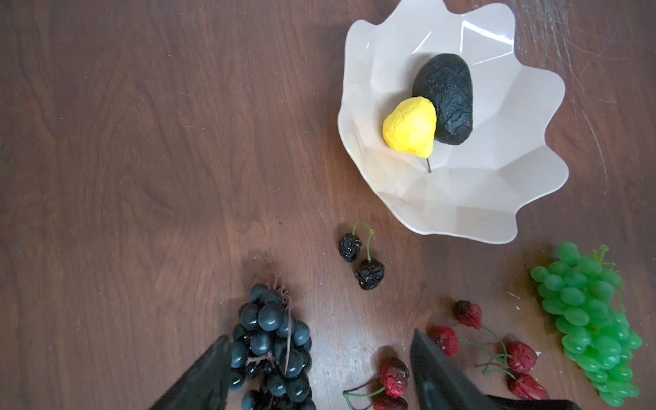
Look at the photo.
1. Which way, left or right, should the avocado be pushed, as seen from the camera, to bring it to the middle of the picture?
left
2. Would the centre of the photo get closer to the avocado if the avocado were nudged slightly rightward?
no
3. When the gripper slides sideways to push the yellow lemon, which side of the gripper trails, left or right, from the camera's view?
left
